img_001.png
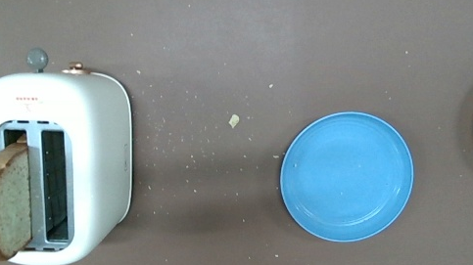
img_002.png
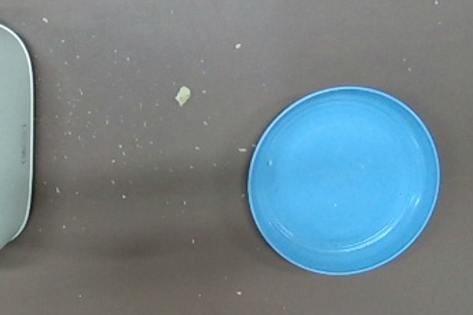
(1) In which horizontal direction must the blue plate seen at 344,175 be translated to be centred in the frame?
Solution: left
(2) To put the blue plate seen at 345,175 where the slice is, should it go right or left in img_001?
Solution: left
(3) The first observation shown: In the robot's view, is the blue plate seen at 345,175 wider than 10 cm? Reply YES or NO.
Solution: YES
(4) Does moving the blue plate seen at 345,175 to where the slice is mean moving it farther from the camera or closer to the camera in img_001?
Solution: closer
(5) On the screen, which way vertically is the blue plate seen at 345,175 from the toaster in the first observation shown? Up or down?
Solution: down
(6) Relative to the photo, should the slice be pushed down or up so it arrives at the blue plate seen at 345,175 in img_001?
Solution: up
